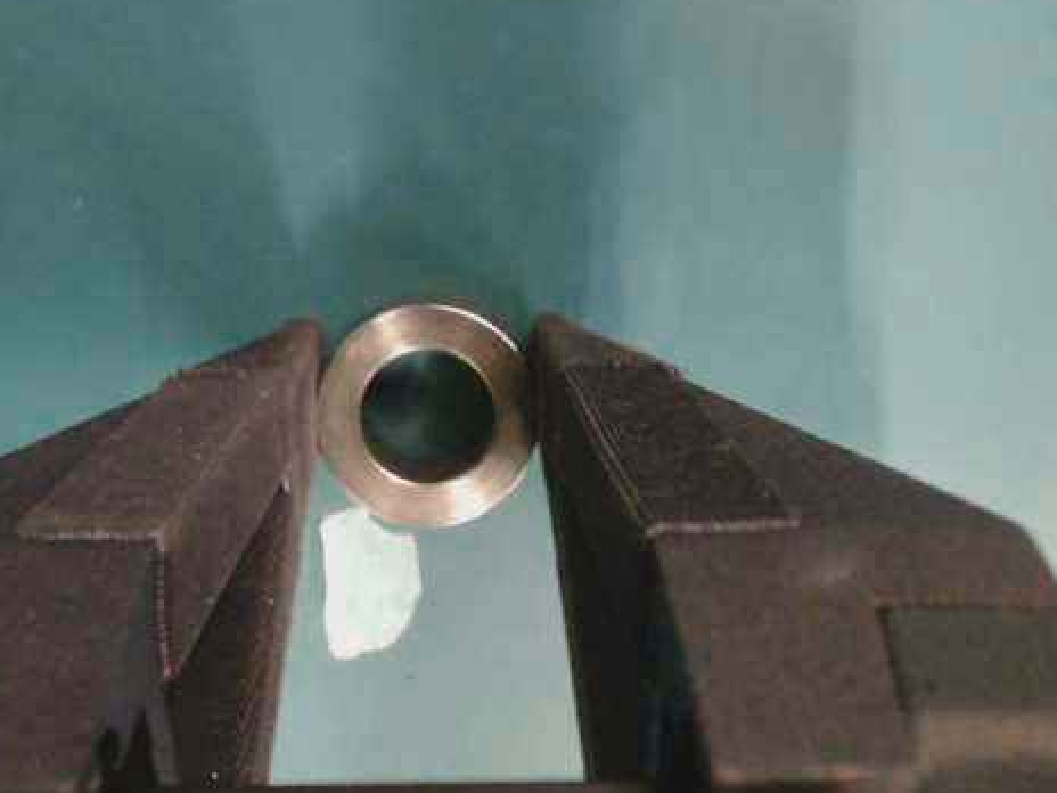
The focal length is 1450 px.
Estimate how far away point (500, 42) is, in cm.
14.6
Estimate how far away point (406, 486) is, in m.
0.163
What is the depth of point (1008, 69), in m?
0.147
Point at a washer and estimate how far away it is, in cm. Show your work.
Position in the image: (427, 418)
Endpoints: (425, 304), (425, 527)
Size in the image = 527 - 304 = 223 px
True size ≈ 2.5 cm
Depth = focal length × true size / size in the image = 1450 × 2.5 / 223 = 16.3 cm
